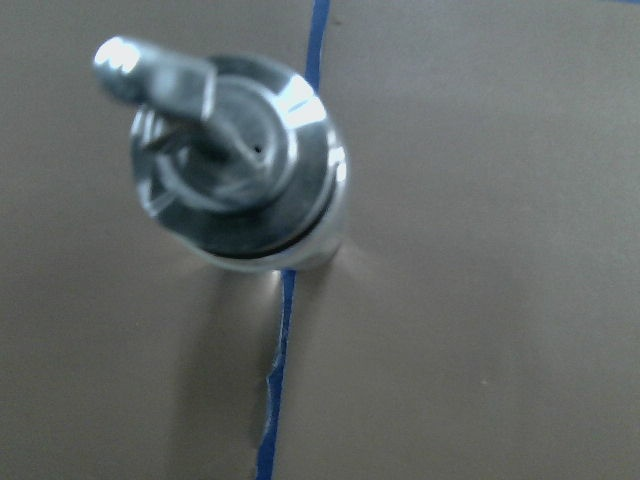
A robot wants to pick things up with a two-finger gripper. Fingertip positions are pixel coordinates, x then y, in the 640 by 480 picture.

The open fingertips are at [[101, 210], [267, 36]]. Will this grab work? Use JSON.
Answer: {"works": true}

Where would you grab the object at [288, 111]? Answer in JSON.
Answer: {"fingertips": [[153, 222], [282, 61]]}

